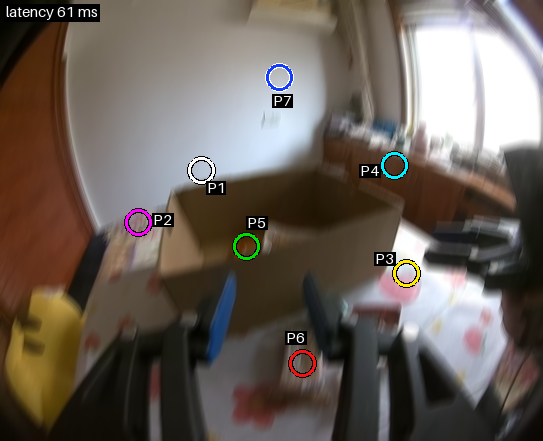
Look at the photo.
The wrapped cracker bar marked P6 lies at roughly 17.7 centimetres from the camera.
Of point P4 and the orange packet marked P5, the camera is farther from point P4.
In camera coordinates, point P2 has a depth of 101.0 centimetres.
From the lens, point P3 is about 29.6 centimetres away.
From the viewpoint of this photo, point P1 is 183.8 centimetres away.
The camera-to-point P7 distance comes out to 164.7 centimetres.
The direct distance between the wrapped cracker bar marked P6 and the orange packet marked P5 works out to 23.5 centimetres.
